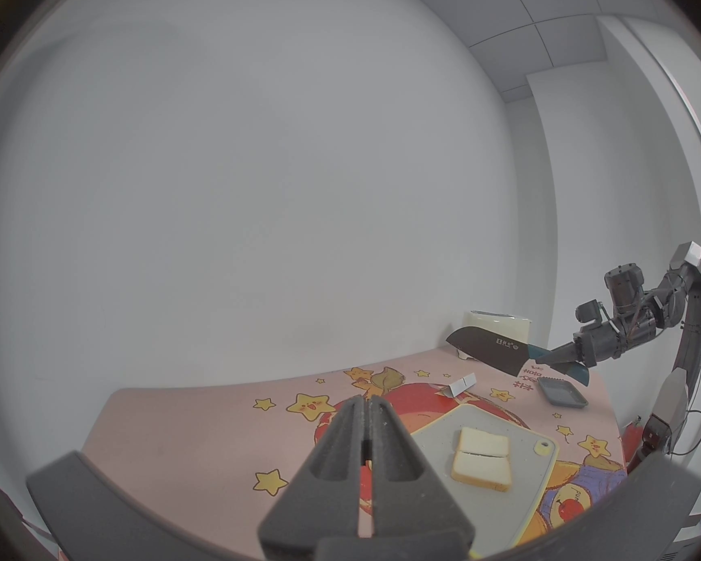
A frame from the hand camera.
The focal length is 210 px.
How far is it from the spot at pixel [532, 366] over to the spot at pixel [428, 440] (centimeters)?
Around 60.4cm.

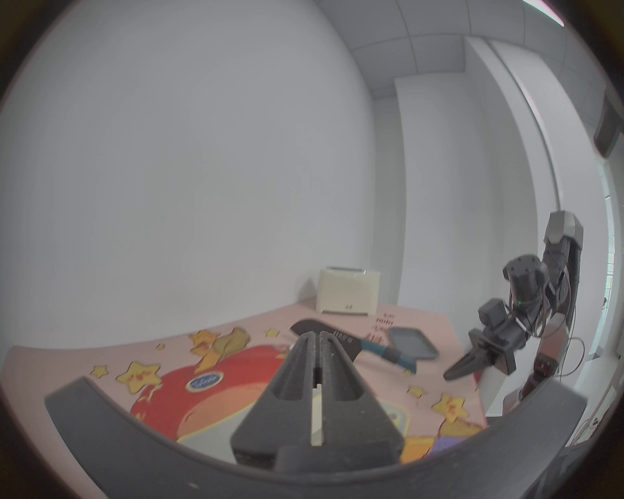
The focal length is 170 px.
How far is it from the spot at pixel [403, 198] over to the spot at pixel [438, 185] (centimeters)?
Around 32.8cm.

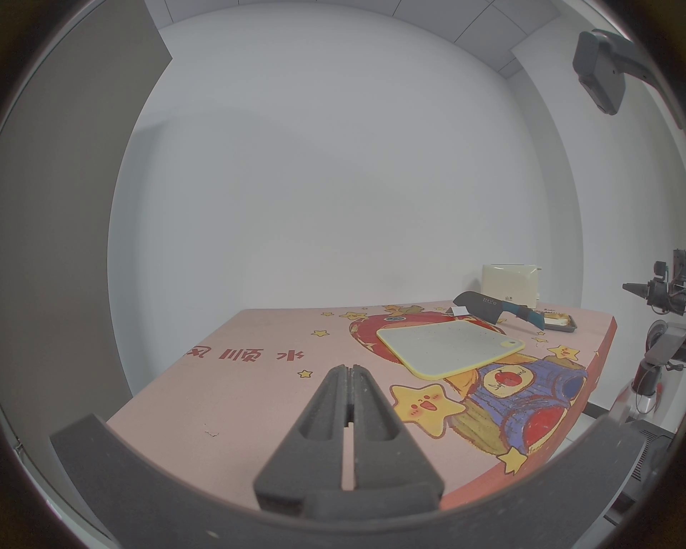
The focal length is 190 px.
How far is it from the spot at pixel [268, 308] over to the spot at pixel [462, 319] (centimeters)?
Around 61.3cm.

